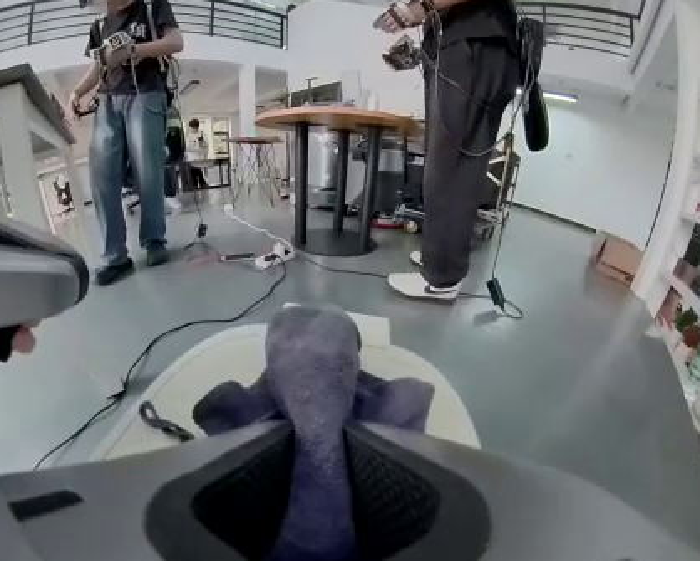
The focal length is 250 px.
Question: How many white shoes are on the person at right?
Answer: The person at right is wearing two white shoes.

Question: How far off is the spot at 412,133 from whoever took this picture (metres)? Reply in plain English.
Answer: That's 1.362 metres.

Question: Is the spot at 391,186 in front of the purple cloth near 312,364, as seen from the camera? (Y/N)
Answer: N.

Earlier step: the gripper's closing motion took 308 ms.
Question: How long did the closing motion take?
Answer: The closing motion took 308 ms.

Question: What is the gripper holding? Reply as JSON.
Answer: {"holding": "purple-grey cloth"}

Question: For the spot at 91,360 and the spot at 345,116, which is farther from the camera? Reply in plain English.
Answer: The spot at 345,116 is farther.

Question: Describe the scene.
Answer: A gripper is in the foreground of a bright indoor room with a grey floor, above a pale rounded surface. People wearing wired gear on their hands stand near a round wooden table with dark legs. Cables run across the floor, and a cardboard box sits near the right side.

